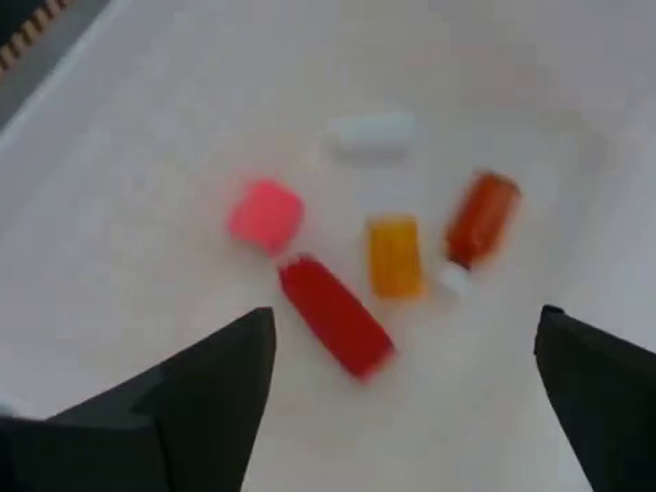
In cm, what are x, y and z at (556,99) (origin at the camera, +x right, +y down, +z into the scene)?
(22.6, -14.5, 41.8)

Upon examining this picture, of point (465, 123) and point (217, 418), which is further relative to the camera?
point (465, 123)

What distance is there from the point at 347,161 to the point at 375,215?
6.5 cm

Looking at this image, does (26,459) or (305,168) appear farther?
(305,168)

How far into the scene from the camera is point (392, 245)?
0.405 metres

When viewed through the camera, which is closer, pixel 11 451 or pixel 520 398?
pixel 11 451

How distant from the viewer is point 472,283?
0.400m

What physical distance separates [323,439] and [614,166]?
370mm

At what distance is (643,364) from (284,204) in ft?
1.173

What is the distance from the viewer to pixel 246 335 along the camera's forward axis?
0.089 metres

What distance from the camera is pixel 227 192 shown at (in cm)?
43.8

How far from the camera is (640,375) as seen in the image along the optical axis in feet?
0.218

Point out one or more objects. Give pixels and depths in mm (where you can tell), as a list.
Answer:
- pink tape roll [264, 215]: 410 mm
- red-orange bottle [484, 216]: 389 mm
- red bottle [336, 315]

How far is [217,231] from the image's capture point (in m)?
0.430

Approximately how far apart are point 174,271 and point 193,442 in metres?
0.373

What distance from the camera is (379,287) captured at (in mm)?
403

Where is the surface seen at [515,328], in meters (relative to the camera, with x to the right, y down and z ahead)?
(0.168, 0.074, 0.382)

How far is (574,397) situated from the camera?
85mm
